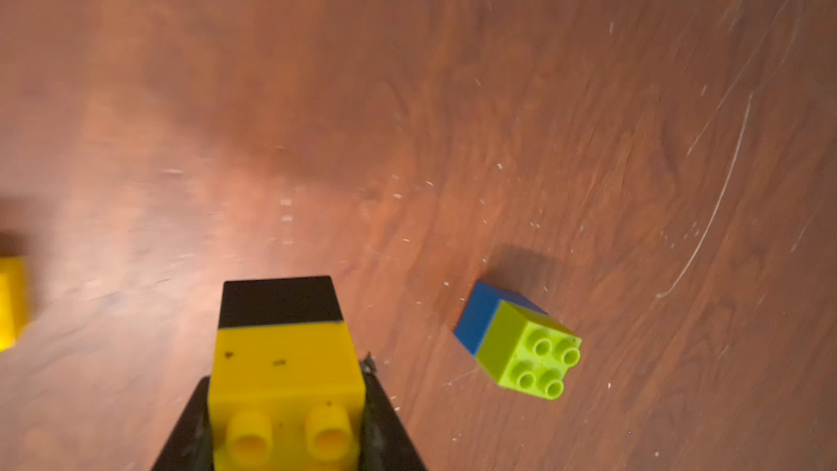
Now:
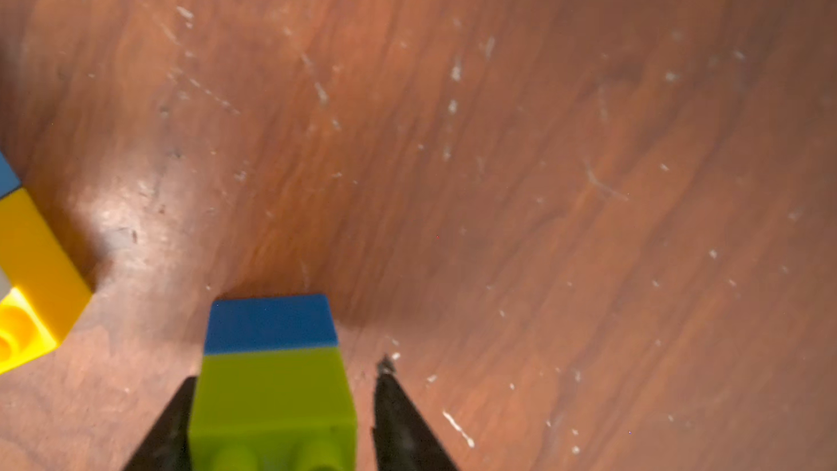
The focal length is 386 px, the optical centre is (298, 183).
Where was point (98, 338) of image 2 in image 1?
[117, 352]
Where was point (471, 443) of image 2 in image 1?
hidden
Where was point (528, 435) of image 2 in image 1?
hidden
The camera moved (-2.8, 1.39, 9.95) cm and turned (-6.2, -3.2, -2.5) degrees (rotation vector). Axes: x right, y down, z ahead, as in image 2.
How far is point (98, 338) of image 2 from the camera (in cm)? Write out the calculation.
In image 1: (117, 352)
Lens distortion: small, but non-square pixels can throw off triangulation
Depth by eye ≈ 10.5 cm
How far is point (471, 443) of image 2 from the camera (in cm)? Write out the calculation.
In image 1: hidden, so can't triangulate
Depth by eye ≈ 12.8 cm
